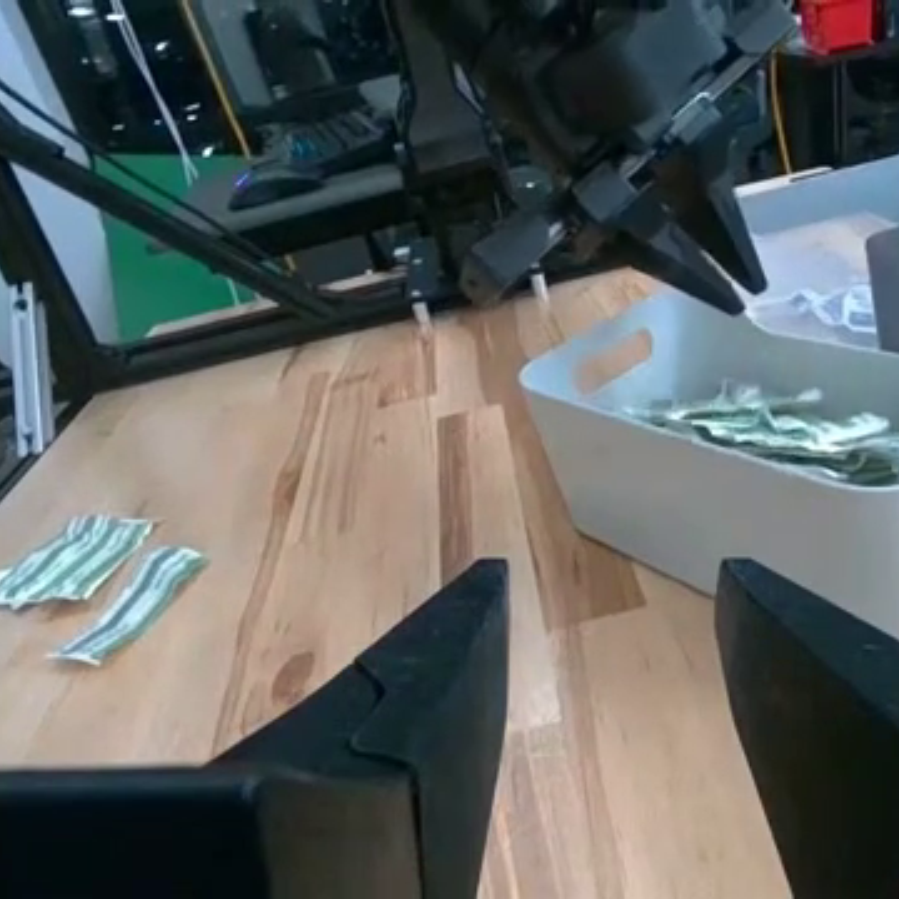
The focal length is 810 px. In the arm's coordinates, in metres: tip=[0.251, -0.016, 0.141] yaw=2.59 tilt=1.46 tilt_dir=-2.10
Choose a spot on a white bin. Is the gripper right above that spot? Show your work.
White bin: at (690, 503)
Where the gripper would land: below the image
Error right in the image ≈ 0.023 m
Error up in the image ≈ 0.180 m
Image right, in the arm's axes = (cos(yaw), sin(yaw)) = (cos(2.59), sin(2.59)) = (-0.852, 0.524)
Image up, in the arm's axes = (-sin(yaw), cos(yaw)) = (-0.524, -0.852)
Move = error right * image right + error up * image up = 0.023 * (-0.852, 0.524) + 0.180 * (-0.524, -0.852) = (-0.114, -0.141) m
Target = tip + move = (0.251, -0.016) + (-0.114, -0.141) = (0.137, -0.157) m
Distance to move = sqrt((-0.114)^2 + (-0.141)^2) = 0.181 m
Lined up (within 0.02 m)? 0.181 >= 0.02, so no
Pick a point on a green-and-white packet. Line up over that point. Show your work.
Green-and-white packet: at (173, 563)
Where the gripper would land: below the image
Error right in the image ≈ -0.256 m
Error up in the image ≈ 0.283 m
Image right, in the arm's axes = (cos(yaw), sin(yaw)) = (cos(2.59), sin(2.59)) = (-0.852, 0.524)
Image up, in the arm's axes = (-sin(yaw), cos(yaw)) = (-0.524, -0.852)
Move = error right * image right + error up * image up = -0.256 * (-0.852, 0.524) + 0.283 * (-0.524, -0.852) = (0.070, -0.375) m
Target = tip + move = (0.251, -0.016) + (0.070, -0.375) = (0.321, -0.391) m
Distance to move = sqrt(0.070^2 + (-0.375)^2) = 0.381 m
Lined up to begin with (within 0.02 m)? 0.381 >= 0.02, so no
